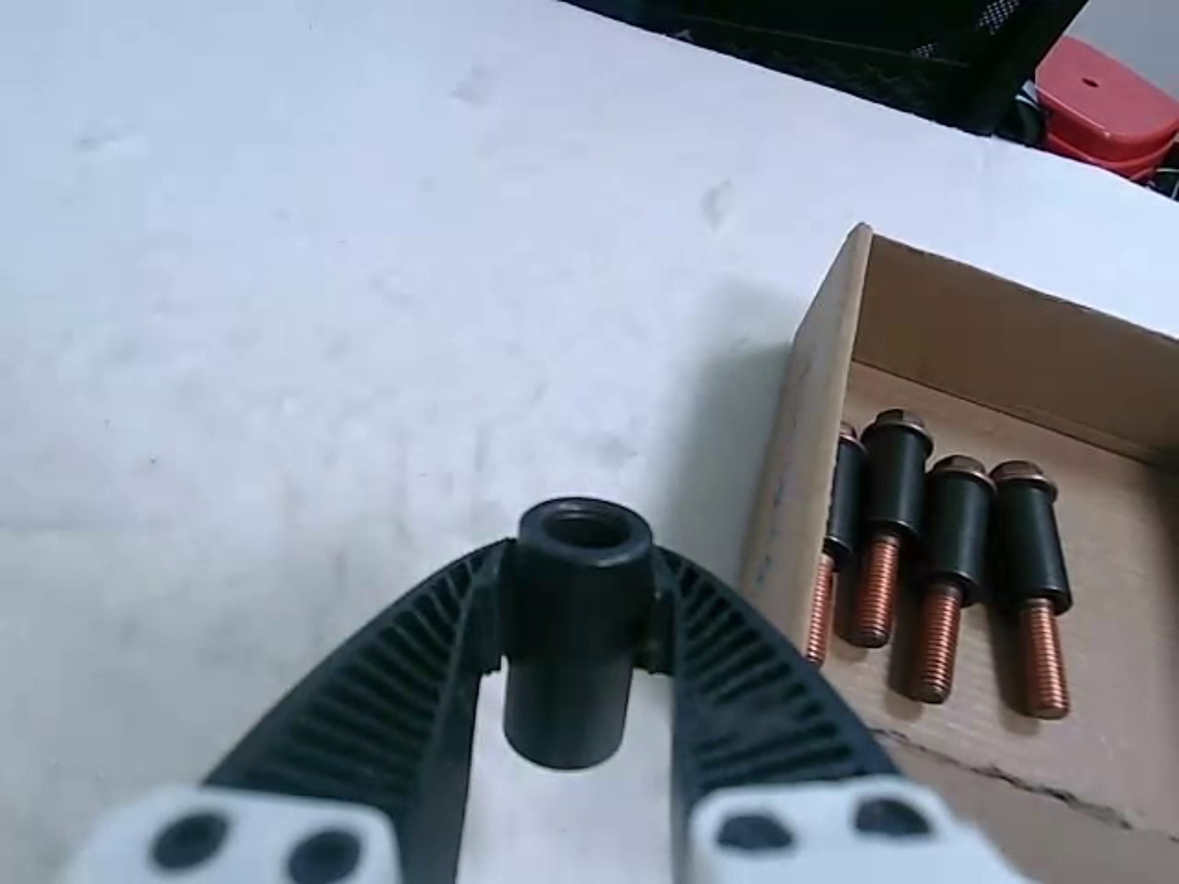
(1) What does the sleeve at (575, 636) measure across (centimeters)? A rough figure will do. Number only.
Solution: 2
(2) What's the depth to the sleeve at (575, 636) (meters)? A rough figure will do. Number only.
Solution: 0.12
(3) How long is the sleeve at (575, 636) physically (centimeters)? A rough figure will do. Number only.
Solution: 4
